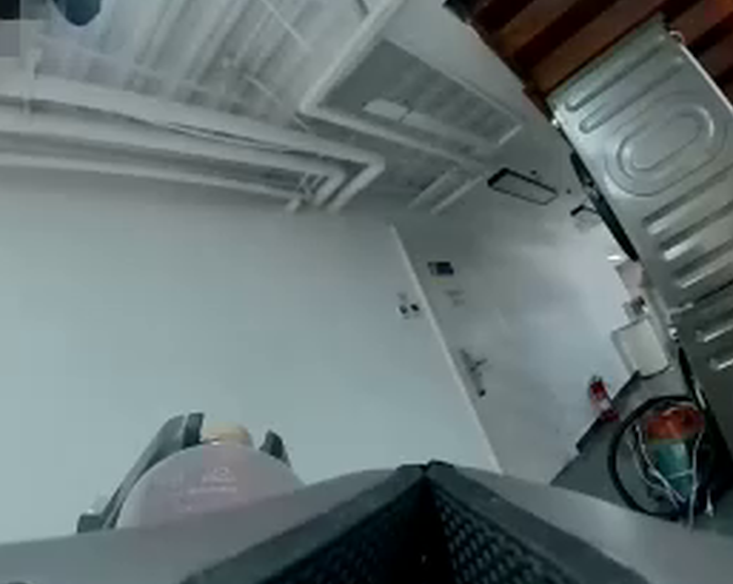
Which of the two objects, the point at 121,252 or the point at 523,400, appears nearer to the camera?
the point at 121,252

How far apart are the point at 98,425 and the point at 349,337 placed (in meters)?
1.221

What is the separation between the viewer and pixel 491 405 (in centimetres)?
268.6

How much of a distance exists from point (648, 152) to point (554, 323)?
9.510ft

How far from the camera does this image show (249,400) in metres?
1.769

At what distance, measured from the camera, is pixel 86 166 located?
1.621 metres

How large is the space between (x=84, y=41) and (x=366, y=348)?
1.898 metres

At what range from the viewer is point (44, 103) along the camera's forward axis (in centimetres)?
141.1

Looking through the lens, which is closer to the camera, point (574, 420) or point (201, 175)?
point (201, 175)

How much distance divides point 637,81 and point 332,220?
185.1 centimetres

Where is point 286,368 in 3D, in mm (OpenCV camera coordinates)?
(-359, 345, 1940)

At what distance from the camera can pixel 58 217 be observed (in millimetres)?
1579

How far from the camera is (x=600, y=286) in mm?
5070

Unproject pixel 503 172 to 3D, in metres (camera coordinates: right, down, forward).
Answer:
(1.016, -0.894, 3.025)

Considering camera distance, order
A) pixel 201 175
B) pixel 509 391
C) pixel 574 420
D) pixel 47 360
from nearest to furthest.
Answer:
pixel 47 360
pixel 201 175
pixel 509 391
pixel 574 420

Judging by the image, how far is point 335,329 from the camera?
2214mm

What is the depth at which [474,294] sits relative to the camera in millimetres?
3183

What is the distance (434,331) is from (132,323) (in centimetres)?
172.0

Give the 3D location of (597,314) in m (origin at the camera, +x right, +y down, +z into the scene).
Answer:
(2.650, 0.308, 4.545)

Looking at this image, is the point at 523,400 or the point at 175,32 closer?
the point at 175,32

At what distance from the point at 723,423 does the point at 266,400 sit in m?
1.661

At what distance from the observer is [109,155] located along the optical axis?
1.711 meters

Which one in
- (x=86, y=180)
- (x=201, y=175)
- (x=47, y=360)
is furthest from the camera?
(x=201, y=175)
